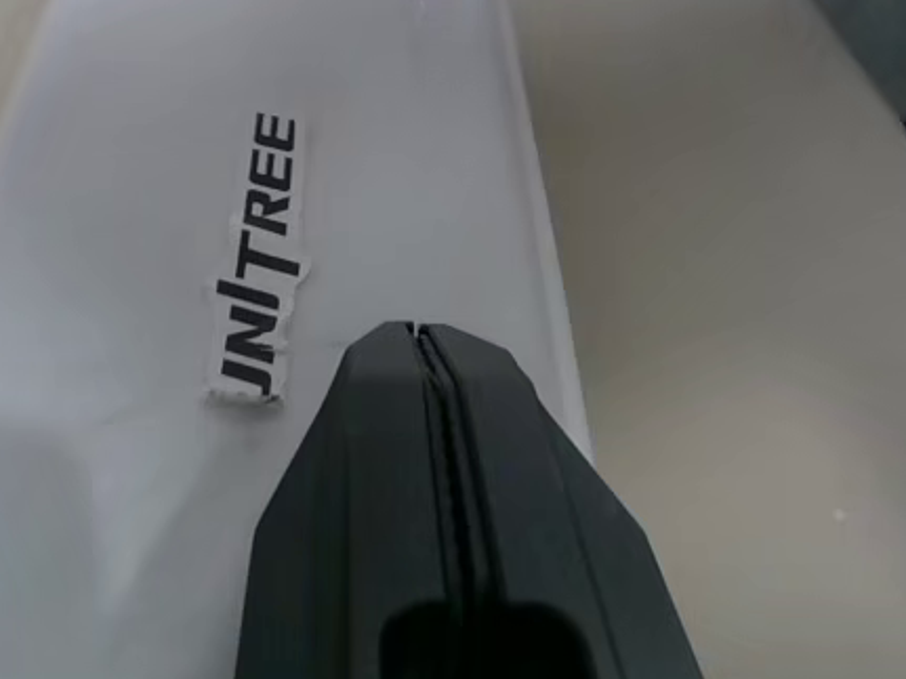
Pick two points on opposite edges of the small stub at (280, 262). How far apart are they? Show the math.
Real size ≈ 1.1 cm
Edges: (231, 253), (308, 268)
Size in the image = sqrt((308 - 231)^2 + (268 - 253)^2) = 78 px
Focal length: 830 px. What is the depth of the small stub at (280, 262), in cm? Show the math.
Depth = focal length * real size / size in the image = 830 * 1.1 / 78 = 11.7 cm
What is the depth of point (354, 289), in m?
0.114
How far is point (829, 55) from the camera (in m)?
0.226
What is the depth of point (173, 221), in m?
0.118
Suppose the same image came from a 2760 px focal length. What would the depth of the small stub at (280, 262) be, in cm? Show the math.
Depth = focal length * real size / size in the image = 2760 * 1.1 / 78 = 38.9 cm
